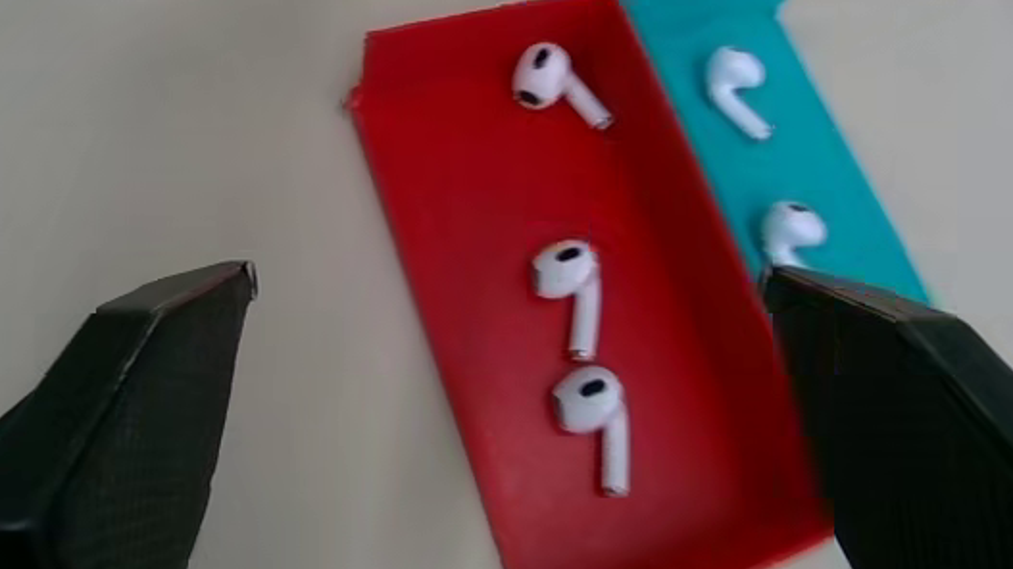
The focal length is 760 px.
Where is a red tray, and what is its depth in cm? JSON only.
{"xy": [429, 106], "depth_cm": 23.3}
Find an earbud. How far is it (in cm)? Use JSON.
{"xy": [544, 77], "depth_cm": 23.6}
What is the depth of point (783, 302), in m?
0.096
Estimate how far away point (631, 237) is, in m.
0.230
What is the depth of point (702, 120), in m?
0.251
